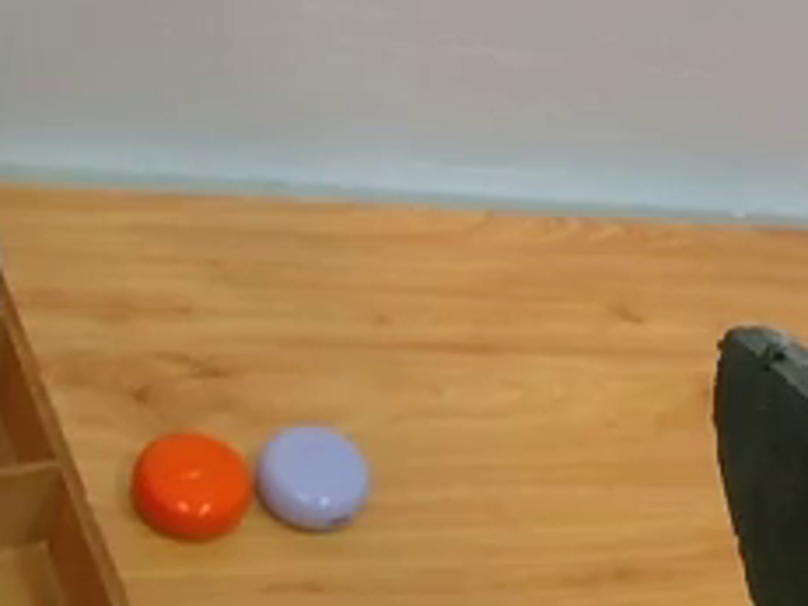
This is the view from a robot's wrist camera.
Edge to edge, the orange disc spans 47 millimeters.
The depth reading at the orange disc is 560 millimeters.
